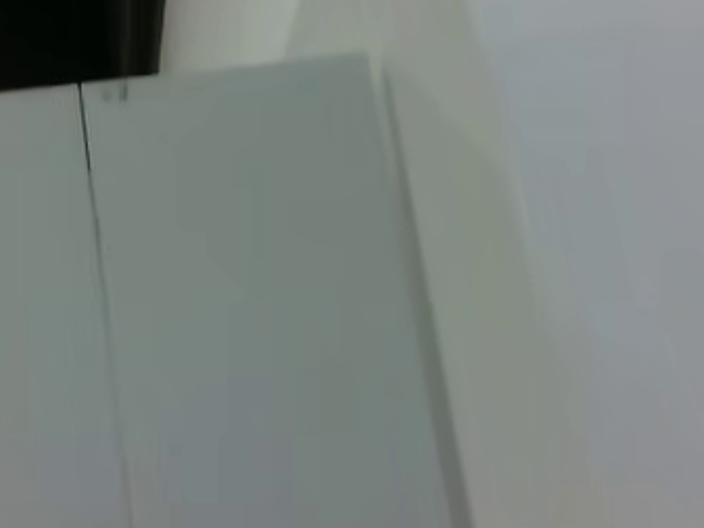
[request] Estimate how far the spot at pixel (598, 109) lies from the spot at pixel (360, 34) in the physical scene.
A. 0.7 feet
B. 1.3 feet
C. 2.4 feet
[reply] C. 2.4 feet
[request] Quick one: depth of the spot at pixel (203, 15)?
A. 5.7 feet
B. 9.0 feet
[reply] B. 9.0 feet
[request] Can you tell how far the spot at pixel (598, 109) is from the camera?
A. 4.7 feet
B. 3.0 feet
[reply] B. 3.0 feet
